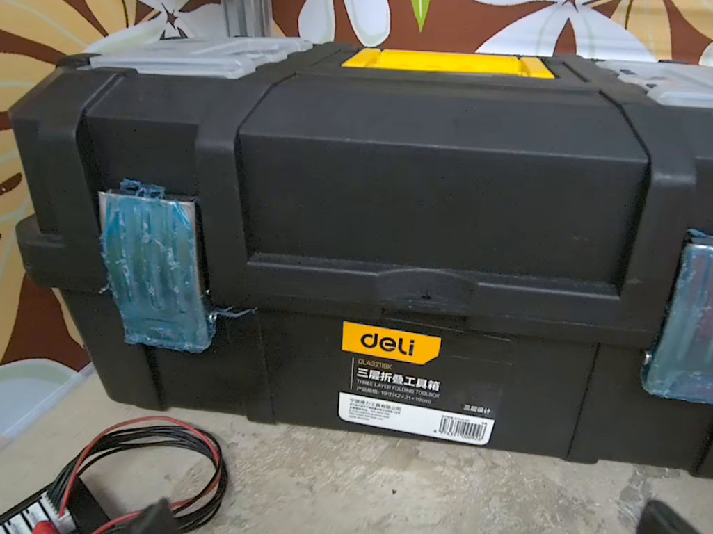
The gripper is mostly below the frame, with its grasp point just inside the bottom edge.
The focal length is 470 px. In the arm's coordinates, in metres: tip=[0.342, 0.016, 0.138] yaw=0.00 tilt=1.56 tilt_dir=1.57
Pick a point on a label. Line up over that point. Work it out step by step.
Label: at (361, 409)
Where the gripper would land: below the picture
Gap right in the picture ~ -0.022 m
Gap up in the picture ~ 0.134 m
Picture right, in the arm's axes = (cos(yaw), sin(yaw)) = (cos(0.00), sin(0.00)) = (1.000, 0.000)
Picture up, in the arm's axes = (-sin(yaw), cos(yaw)) = (0.000, 1.000)
Move = gap right * picture right + gap up * picture up = -0.022 * (1.000, 0.000) + 0.134 * (0.000, 1.000) = (-0.022, 0.134) m
Target = tip + move = (0.342, 0.016) + (-0.022, 0.134) = (0.320, 0.150) m
Length of the move = sqrt((-0.022)**2 + 0.134**2) = 0.136 m
Lined up already (within 0.02 m)? 0.136 >= 0.02, so no
